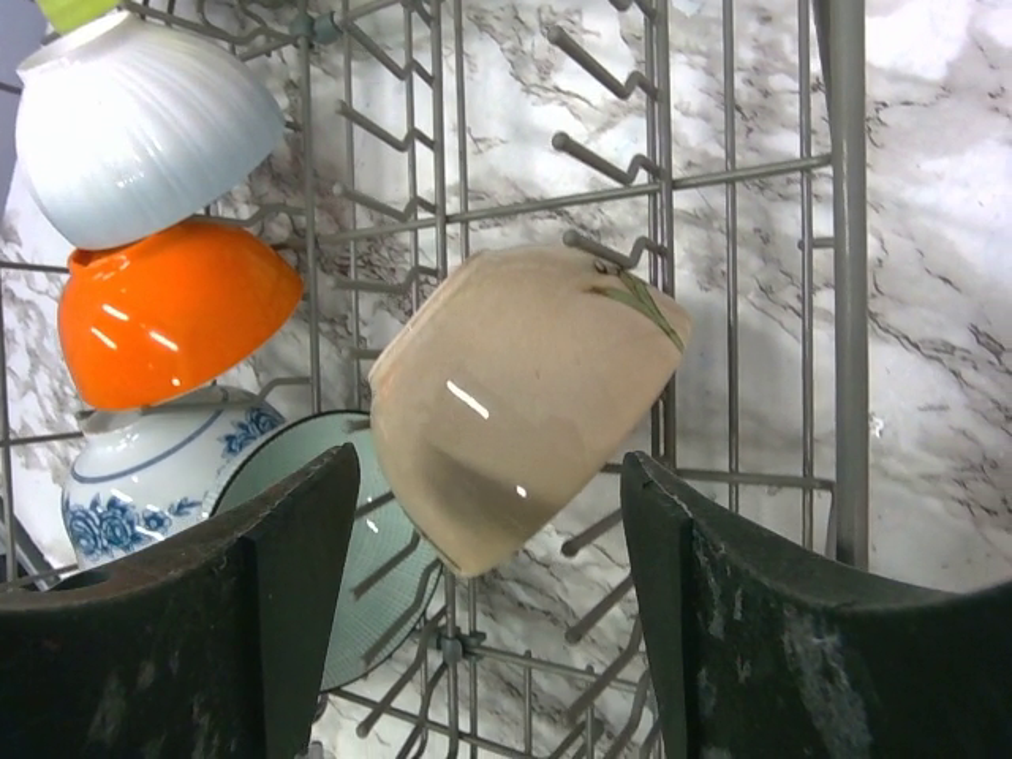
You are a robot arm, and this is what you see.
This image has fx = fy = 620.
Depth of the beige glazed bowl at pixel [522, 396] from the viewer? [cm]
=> Approximately 15.9cm.
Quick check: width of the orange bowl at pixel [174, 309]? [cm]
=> Approximately 7.0cm.
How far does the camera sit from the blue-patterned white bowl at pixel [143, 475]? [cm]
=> Approximately 26.5cm.
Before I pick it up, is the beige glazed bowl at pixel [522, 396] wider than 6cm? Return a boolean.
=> True
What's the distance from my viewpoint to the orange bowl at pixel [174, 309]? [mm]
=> Approximately 266mm.
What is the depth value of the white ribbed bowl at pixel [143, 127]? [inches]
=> Approximately 9.7in.
